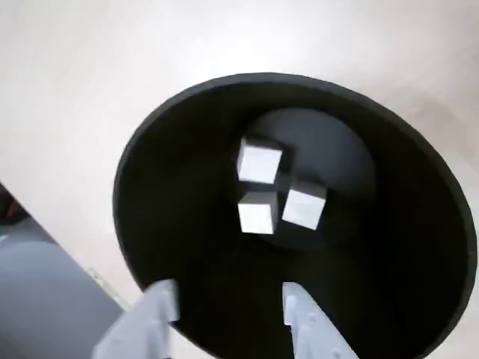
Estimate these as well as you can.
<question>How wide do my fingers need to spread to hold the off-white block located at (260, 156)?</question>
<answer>around 1.2 in</answer>
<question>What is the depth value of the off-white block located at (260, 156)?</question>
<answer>around 7.4 in</answer>
